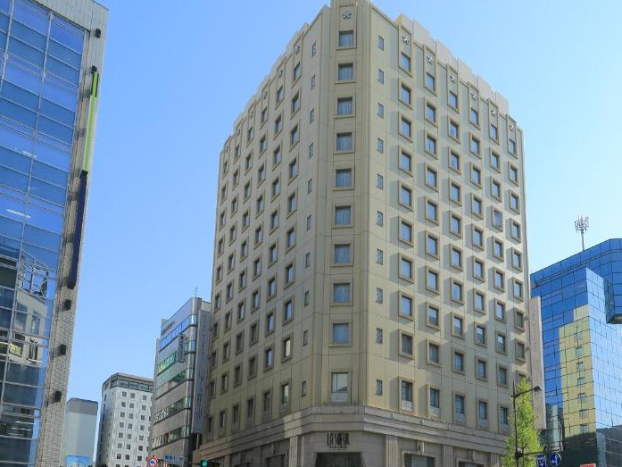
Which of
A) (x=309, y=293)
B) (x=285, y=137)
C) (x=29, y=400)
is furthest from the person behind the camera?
(x=285, y=137)

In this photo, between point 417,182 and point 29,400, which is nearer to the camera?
point 29,400

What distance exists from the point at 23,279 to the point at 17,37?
15.3m

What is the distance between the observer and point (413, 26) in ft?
223

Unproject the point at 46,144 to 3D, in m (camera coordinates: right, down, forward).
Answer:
(-16.31, -5.53, 47.38)

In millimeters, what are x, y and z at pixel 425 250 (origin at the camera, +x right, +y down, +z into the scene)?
(9432, 1394, 60906)

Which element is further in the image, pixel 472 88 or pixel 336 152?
pixel 472 88

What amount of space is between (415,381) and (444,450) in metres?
5.81

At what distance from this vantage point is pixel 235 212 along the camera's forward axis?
80290mm

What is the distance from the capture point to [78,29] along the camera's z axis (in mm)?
51214

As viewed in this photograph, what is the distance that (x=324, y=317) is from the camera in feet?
181

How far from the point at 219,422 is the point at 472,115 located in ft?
125

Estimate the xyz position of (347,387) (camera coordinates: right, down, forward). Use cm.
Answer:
(264, 1099, 5321)

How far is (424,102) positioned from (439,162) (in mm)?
5556

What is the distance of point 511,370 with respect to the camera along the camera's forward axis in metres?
65.8

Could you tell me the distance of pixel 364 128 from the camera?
2356 inches

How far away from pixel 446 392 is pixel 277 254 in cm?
1868

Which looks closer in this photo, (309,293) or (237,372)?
(309,293)

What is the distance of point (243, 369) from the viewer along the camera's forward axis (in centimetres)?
6864

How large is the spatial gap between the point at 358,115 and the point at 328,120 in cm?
249

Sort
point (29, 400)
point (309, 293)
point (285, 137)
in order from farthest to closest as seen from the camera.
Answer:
point (285, 137), point (309, 293), point (29, 400)

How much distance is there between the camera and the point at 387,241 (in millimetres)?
58006

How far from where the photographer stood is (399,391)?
54482mm
